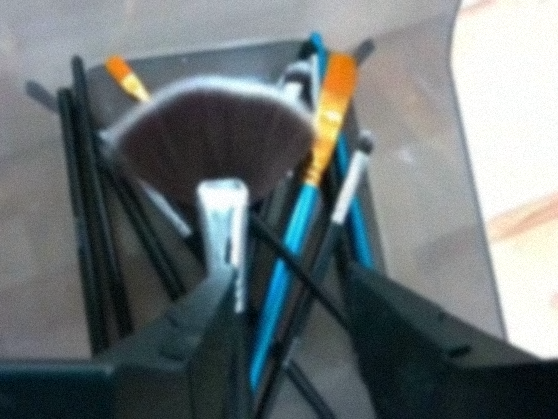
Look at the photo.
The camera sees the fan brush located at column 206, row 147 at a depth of 0.12 metres.
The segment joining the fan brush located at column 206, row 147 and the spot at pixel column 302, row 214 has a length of 0.04 metres.
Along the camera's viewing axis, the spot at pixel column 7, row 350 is 0.14 metres out.
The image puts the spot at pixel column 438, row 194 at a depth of 0.17 metres.
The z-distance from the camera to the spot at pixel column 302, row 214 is 0.14 metres.
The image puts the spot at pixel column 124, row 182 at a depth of 0.14 metres.
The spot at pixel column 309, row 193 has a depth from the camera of 0.14 metres.
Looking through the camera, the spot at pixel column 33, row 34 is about 0.15 metres away.
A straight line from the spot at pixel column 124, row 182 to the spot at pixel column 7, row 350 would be 0.08 metres long.
